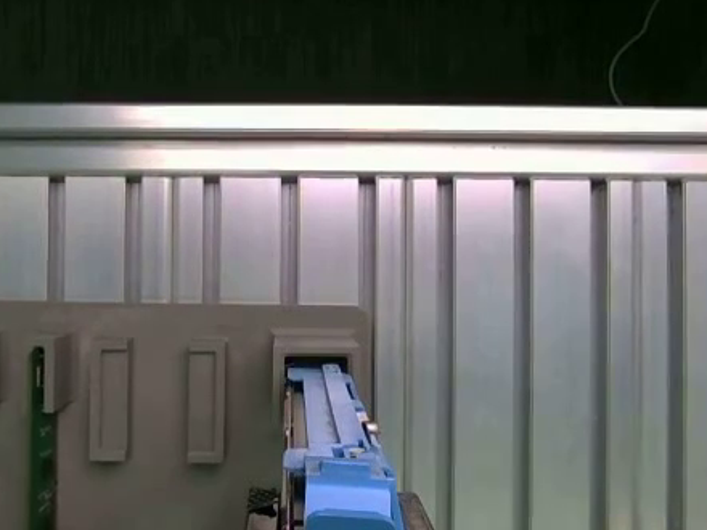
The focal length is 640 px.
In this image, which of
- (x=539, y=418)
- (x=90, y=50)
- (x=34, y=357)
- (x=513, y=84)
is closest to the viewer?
(x=34, y=357)

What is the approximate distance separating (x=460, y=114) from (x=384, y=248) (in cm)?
7.8

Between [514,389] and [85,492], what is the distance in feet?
0.73

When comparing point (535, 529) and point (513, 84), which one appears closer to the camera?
point (535, 529)

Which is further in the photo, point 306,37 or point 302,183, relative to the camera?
point 306,37

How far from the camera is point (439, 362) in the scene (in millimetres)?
333

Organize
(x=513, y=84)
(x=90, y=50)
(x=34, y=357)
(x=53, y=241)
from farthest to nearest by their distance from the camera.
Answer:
(x=513, y=84) > (x=90, y=50) > (x=53, y=241) > (x=34, y=357)

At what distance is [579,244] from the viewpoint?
33.9 cm

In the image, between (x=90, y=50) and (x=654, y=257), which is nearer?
(x=654, y=257)

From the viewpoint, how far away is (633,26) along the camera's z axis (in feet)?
3.88

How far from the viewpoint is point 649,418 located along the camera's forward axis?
34.5 centimetres

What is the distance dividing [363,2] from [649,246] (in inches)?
36.14

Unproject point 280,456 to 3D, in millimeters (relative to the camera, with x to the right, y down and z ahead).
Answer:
(-36, 94, 314)

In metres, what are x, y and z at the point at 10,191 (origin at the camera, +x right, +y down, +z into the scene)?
(-0.174, -0.037, 0.306)

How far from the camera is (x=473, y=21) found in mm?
1149

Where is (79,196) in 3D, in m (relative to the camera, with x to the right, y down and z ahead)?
(-0.139, -0.035, 0.310)

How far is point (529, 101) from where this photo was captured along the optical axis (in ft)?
3.84

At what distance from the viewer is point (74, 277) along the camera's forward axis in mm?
310

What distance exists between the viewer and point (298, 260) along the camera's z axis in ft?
1.06

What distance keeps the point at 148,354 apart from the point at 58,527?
3.82 inches

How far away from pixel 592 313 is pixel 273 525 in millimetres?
255

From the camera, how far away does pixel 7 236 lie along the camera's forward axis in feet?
1.01

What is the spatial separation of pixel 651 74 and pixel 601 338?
1.02 meters
